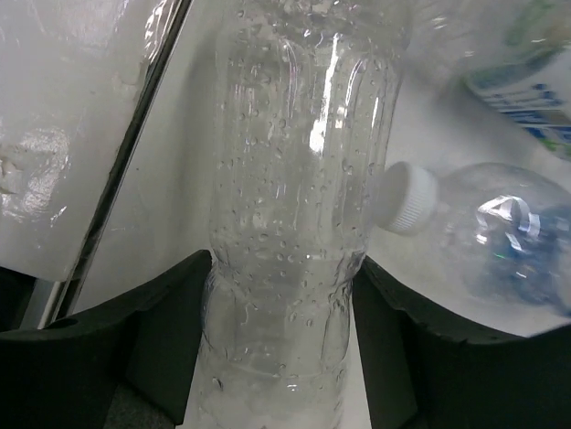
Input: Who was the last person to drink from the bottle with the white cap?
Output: The photo can't tell us that.
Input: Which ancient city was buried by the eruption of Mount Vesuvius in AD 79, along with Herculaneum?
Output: Pompeii
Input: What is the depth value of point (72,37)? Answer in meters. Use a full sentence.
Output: Measured from the camera, point (72,37) is 0.148 m away.
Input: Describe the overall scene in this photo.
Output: Two black gripper fingers are on either side of a clear bottle dotted with droplets. More clear bottles lie out of focus on a pale surface to the right, one with a white cap. On the left is a shiny whitish area with a dark strip along its edge.
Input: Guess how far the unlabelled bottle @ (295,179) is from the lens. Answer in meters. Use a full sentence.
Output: The range from the camera to the unlabelled bottle @ (295,179) is 0.127 m.
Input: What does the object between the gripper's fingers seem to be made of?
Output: Clear plastic
